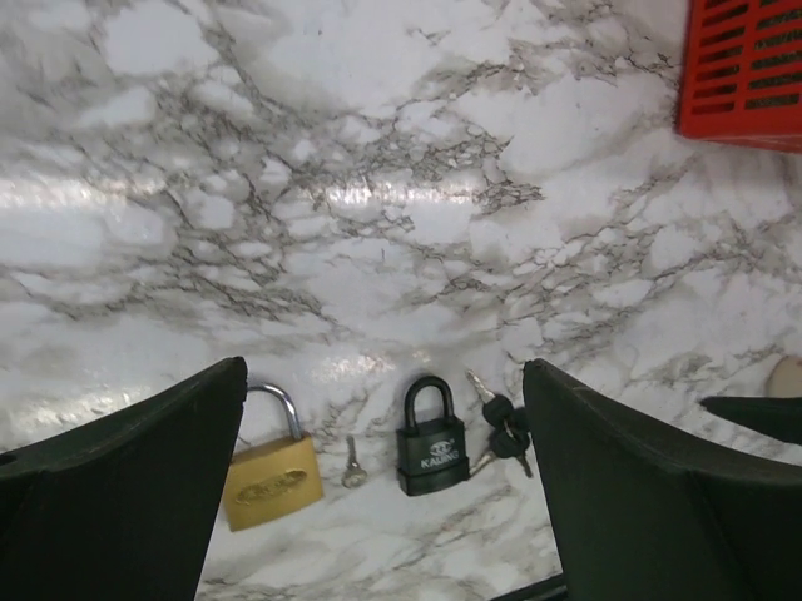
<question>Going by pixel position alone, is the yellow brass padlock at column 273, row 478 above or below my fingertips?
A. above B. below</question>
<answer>B.</answer>
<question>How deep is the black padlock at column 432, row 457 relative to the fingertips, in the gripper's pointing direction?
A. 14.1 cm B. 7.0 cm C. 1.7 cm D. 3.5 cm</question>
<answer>B.</answer>
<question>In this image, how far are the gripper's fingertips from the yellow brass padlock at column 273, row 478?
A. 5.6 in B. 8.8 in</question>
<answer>B.</answer>
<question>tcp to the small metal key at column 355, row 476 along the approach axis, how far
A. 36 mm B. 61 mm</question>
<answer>B.</answer>
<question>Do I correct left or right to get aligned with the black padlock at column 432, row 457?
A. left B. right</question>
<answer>B.</answer>
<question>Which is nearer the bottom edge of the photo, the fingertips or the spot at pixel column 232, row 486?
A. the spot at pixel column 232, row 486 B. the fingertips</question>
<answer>A.</answer>
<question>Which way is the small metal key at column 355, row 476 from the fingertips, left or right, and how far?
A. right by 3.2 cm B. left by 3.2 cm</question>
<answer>B.</answer>
